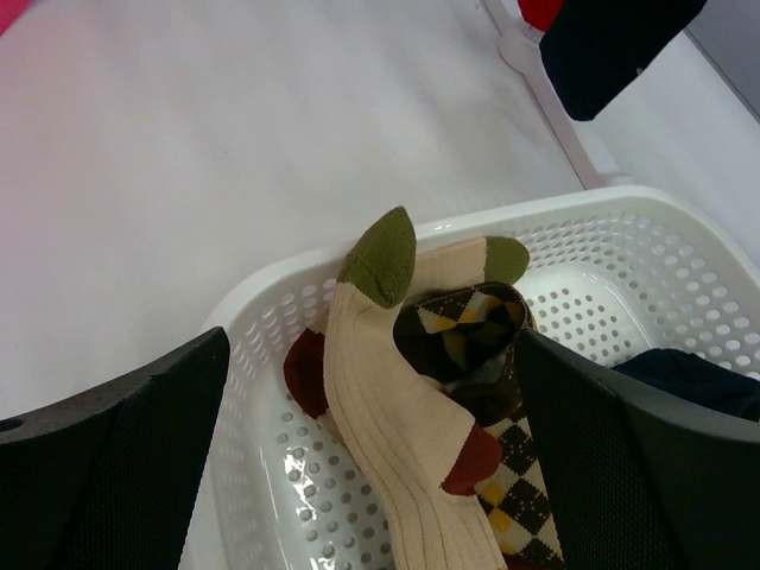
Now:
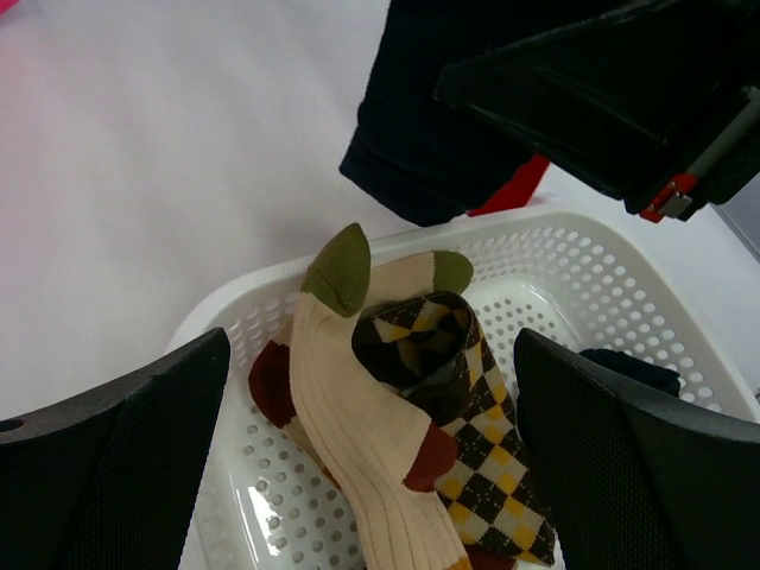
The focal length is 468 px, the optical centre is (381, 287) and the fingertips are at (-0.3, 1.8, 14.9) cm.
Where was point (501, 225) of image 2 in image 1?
[564, 209]
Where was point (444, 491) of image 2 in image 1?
[485, 495]
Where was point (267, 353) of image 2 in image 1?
[303, 340]
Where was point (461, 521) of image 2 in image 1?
[502, 530]
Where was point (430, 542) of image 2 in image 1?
[467, 551]
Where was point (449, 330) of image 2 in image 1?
[499, 323]
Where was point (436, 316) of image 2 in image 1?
[486, 308]
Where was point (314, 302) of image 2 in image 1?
[352, 291]
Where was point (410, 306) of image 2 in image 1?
[457, 297]
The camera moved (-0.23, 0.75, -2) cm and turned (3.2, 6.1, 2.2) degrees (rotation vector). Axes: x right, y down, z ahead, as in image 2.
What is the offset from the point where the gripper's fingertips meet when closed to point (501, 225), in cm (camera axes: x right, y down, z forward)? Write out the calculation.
Same point in image 1: (564, 209)
Lens distortion: small
With the camera's turn undone = (564, 209) rotated by (-3.2, -6.1, -2.2) degrees = (505, 232)
Parallax in y = 232 − 225 = 7 px, too small to triangulate
Estimated depth ≈ 31.3 cm
Right of the camera = (x − centre x) × depth ÷ focal length = (501 − 381) × 31.3 ÷ 468 = 8.0 cm
Down from the camera = (y − centre y) × depth ÷ focal length = (225 − 287) × 31.3 ÷ 468 = -4.1 cm
From the fingertips = (right, down, depth) − fingertips = (8.0, -4.1, 31.3) − (-0.3, 1.8, 14.9) = (8.3, -5.9, 16.4) cm
Is that point where the fingertips would close? no
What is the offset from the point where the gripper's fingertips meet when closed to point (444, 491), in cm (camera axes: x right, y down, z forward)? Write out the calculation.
Same point in image 1: (485, 495)
Lens distortion: small
With the camera's turn undone = (485, 495) rotated by (-3.2, -6.1, -2.2) degrees = (444, 520)
Parallax in y = 520 − 491 = 29 px
Pixels from centre = 520 − 287 = 233 px
Depth = (focal length × move down − pixels from centre × move ahead) ÷ parallax = (468 × 0.75 − 233 × (-2)) ÷ 29 = (351 − (-466)) ÷ 29 = 817 ÷ 29 = 28.2 cm
Right of the camera = (x − centre x) × depth ÷ focal length = (444 − 381) × 28.2 ÷ 468 = 3.8 cm
Down from the camera = (y − centre y) × depth ÷ focal length = (491 − 287) × 28.2 ÷ 468 = 12.3 cm
From the fingertips = (right, down, depth) − fingertips = (3.8, 12.3, 28.2) − (-0.3, 1.8, 14.9) = (4.1, 10.5, 13.3) cm
Is that point where the fingertips would close? no
